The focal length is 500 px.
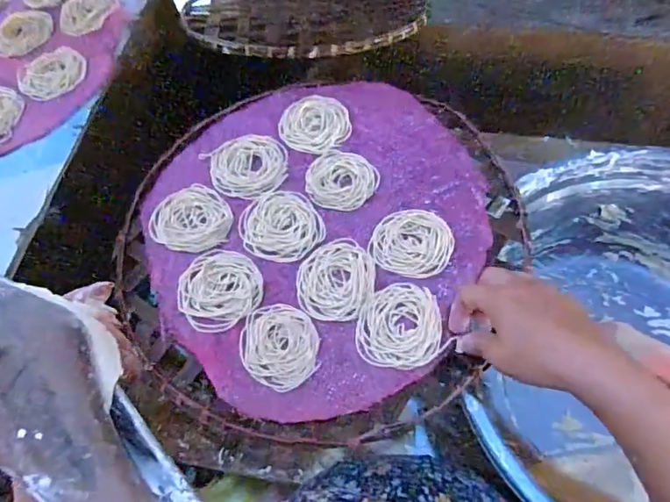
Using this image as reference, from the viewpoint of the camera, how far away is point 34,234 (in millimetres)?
479

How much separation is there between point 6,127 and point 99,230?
0.565 feet

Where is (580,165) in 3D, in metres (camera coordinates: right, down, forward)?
(0.264, -0.092, 0.539)

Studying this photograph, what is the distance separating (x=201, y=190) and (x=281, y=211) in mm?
88

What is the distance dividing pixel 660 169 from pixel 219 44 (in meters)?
0.52

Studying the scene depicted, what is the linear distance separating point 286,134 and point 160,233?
16.9 centimetres

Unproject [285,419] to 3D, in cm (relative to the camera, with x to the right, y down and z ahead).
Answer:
(-4.0, 13.6, 40.5)

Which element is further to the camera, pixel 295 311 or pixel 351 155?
pixel 351 155

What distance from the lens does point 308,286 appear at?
45.6 cm

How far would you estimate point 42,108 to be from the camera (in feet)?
1.81

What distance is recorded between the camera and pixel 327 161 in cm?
51.6

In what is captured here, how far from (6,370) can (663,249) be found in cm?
69.9

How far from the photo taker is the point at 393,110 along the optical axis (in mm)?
545

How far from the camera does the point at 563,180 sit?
1.793ft

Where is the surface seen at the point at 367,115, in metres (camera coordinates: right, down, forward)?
(0.035, -0.147, 0.544)

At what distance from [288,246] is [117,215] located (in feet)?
0.58

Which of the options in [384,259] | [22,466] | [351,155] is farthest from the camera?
[351,155]

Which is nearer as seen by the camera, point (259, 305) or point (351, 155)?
point (259, 305)

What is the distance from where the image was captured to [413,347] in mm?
419

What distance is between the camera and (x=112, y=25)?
0.60 meters

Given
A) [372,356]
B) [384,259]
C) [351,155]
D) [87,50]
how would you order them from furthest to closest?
[87,50] → [351,155] → [384,259] → [372,356]

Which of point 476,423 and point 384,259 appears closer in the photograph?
point 476,423

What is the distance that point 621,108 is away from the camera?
2.641 feet
